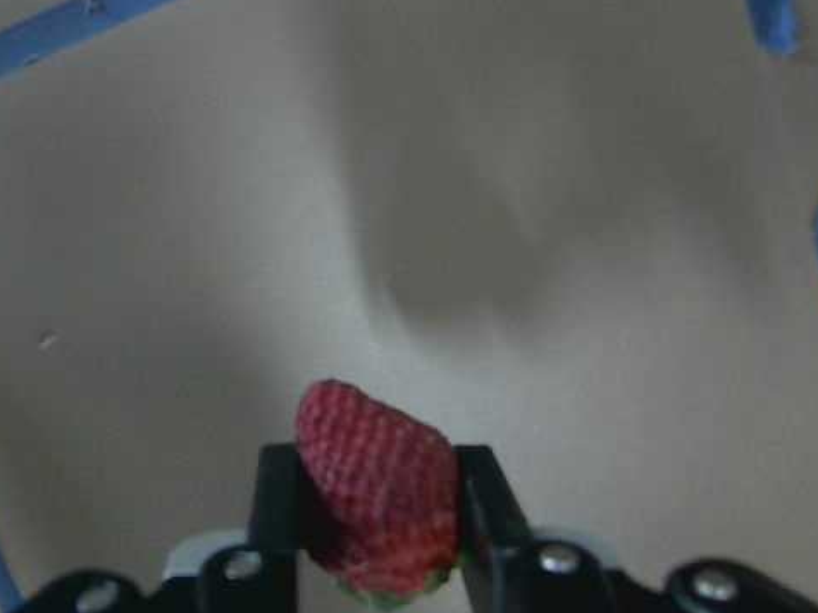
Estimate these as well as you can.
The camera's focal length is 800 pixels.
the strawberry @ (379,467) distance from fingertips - 2.4 centimetres
